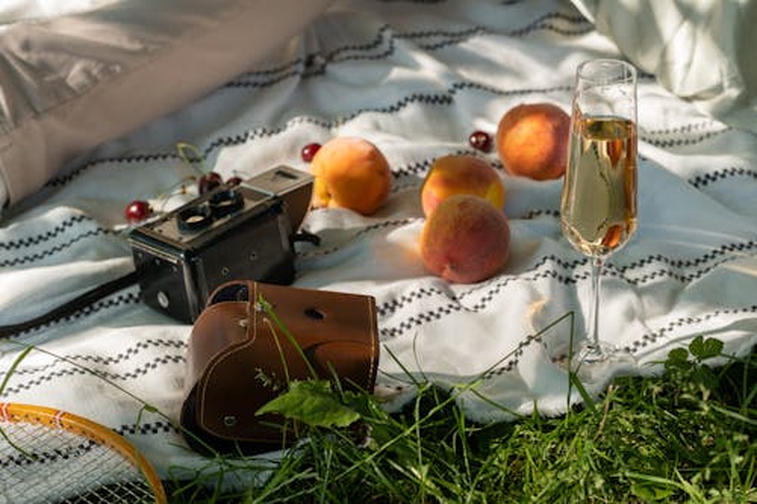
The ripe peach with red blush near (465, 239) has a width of 0.069 meters.
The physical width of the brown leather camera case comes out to 0.113 meters.
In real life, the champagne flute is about 0.211 meters long.
